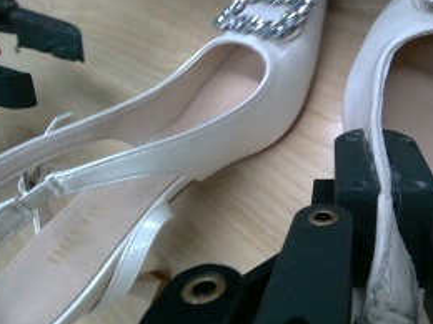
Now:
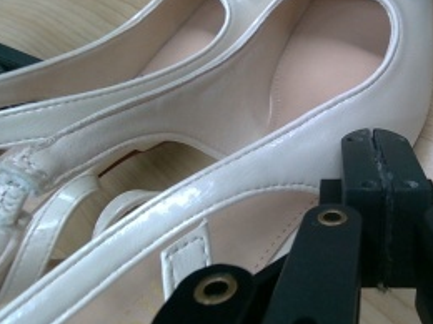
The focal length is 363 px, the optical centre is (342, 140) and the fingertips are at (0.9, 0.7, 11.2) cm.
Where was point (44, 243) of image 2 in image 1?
[135, 260]
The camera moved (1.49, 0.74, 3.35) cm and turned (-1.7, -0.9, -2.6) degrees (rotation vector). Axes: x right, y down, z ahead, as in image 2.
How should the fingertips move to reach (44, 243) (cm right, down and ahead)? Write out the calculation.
Same point in image 1: (135, 260)
Lens distortion: small
Corrected for the turn = (135, 260) rotated by (1.7, 0.9, 2.6) degrees = (139, 238)
Parallax in x = 139 - 44 = 95 px
Pixels from centre = 139 - 342 = -203 px
Depth = (focal length * move right - pixels from centre * move ahead) / parallax = (363 * 1.49 - (-203) * 3.35) / 95 = (540.87 - (-680.05)) / 95 = 1220.92 / 95 = 12.9 cm
Right of the camera = (x - centre x) * depth / focal length = (44 - 342) * 12.9 / 363 = -10.6 cm
Down from the camera = (y - centre y) * depth / focal length = (243 - 140) * 12.9 / 363 = 3.7 cm
From the fingertips = (right, down, depth) - fingertips = (-10.6, 3.7, 12.9) - (0.9, 0.7, 11.2) = (-11.5, 3.0, 1.7) cm
Would the fingertips close on that exact spot? no
